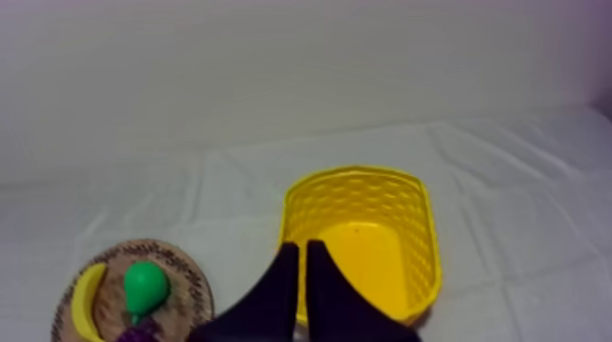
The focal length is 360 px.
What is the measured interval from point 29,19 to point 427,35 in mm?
770

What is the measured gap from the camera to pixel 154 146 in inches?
27.38

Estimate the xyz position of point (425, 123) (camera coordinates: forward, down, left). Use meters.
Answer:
(0.681, -0.099, -0.218)

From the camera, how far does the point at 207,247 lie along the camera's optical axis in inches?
20.95

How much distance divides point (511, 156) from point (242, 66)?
0.517 m

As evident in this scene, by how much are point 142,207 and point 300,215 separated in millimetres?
333

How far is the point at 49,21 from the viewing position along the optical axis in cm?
49.0

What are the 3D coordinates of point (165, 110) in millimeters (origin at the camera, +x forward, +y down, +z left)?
(645, -123, 297)

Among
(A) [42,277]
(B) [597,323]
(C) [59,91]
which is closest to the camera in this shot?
(B) [597,323]

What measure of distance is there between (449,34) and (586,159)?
37.2 cm

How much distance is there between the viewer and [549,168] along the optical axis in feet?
1.814

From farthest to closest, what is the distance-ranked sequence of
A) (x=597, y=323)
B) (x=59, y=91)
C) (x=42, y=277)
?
1. (x=59, y=91)
2. (x=42, y=277)
3. (x=597, y=323)

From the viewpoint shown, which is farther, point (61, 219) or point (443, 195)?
point (61, 219)

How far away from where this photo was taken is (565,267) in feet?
1.366

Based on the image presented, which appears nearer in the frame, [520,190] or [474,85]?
[520,190]

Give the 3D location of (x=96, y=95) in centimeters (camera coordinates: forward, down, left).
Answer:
(60.6, -15.6, 44.6)

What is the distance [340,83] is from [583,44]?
561mm

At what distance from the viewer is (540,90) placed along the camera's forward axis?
65.0 centimetres

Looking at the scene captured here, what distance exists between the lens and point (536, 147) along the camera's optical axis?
0.593 m

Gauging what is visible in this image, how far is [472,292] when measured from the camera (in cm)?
42.4

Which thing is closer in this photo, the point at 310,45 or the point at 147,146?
the point at 310,45

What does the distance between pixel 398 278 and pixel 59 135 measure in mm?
758

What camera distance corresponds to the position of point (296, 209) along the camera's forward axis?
46.7cm
